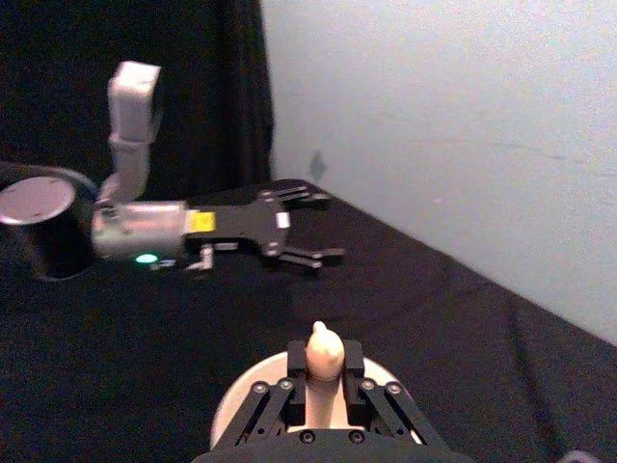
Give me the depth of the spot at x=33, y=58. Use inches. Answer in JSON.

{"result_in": 28.5}

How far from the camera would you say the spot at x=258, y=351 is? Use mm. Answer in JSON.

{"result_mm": 389}

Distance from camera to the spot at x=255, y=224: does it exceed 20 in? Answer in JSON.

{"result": false}

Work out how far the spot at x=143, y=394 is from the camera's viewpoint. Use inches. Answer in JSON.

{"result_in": 13.3}

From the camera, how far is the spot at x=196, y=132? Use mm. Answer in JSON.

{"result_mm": 925}

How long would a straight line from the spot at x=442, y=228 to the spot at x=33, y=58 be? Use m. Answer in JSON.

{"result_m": 0.813}

